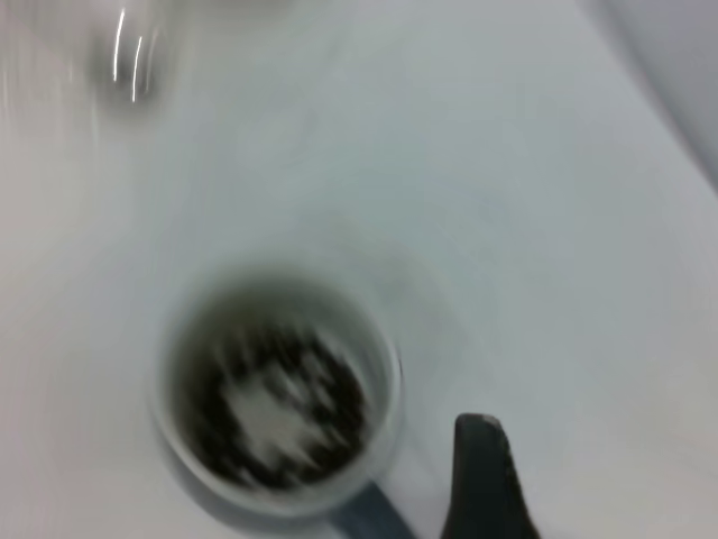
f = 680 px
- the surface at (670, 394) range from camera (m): 0.33
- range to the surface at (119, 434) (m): 0.30
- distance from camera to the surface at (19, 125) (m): 0.34
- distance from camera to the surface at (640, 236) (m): 0.36
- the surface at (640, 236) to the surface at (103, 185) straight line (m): 0.27
